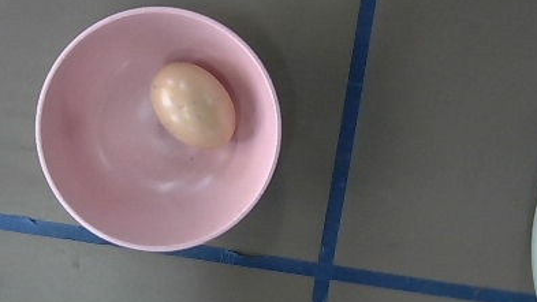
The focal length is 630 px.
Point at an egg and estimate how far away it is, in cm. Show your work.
Pixel: (193, 108)
Endpoints: (159, 71), (227, 140)
Size in the image = √((227 - 159)² + (140 - 71)²) = 97 px
Actual size ≈ 5.8 cm
Depth = focal length · actual size / size in the image = 630 · 5.8 / 97 = 37.7 cm
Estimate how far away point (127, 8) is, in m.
0.400
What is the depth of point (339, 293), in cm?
40.9
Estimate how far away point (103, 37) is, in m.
0.353
